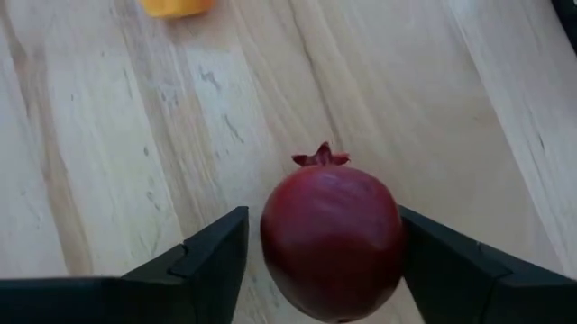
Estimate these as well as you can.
Q1. how far is the dark red ball @ (333, 242) away from the gripper tips
(1) 4.8cm
(2) 2.9cm
A1. 2

